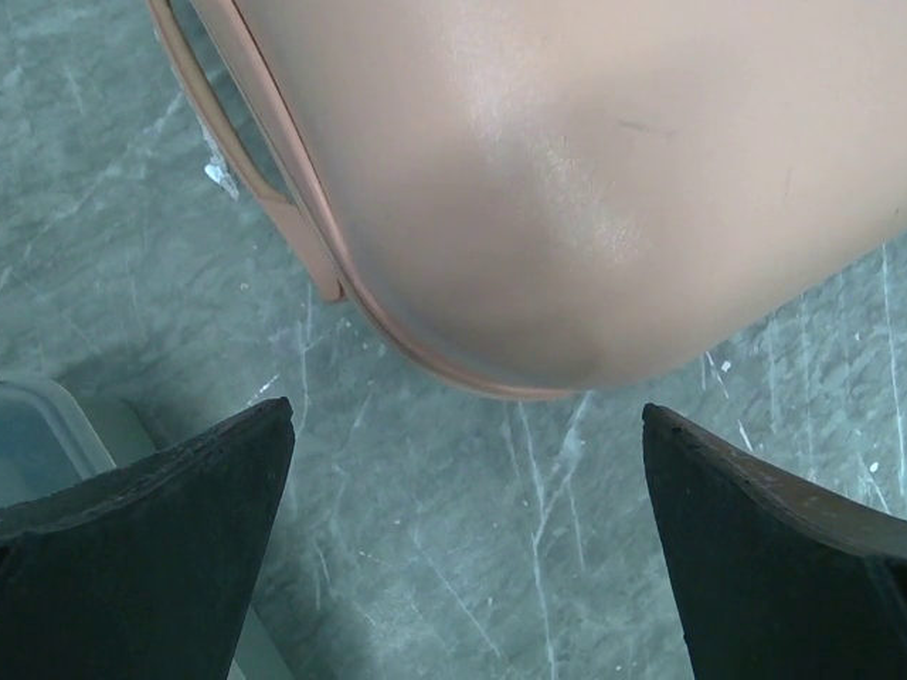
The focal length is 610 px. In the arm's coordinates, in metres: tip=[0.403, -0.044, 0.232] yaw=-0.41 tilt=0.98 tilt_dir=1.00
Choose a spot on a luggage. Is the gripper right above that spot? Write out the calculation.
Luggage: at (588, 173)
Where the gripper would land: (395, 400)
Error right in the picture ≈ 0.028 m
Error up in the picture ≈ 0.060 m
Picture right, in the arm's axes = (cos(yaw), sin(yaw)) = (cos(-0.41), sin(-0.41)) = (0.917, -0.399)
Picture up, in the arm's axes = (-sin(yaw), cos(yaw)) = (0.399, 0.917)
Move = error right × picture right + error up × picture up = 0.028 × (0.917, -0.399) + 0.060 × (0.399, 0.917) = (0.050, 0.044) m
New position = tip + move = (0.403, -0.044) + (0.050, 0.044) = (0.453, 0.000) m
Length of the move = √(0.050² + 0.044²) = 0.067 m
Lined up (within 0.02 m)? 0.067 ≥ 0.02, so no
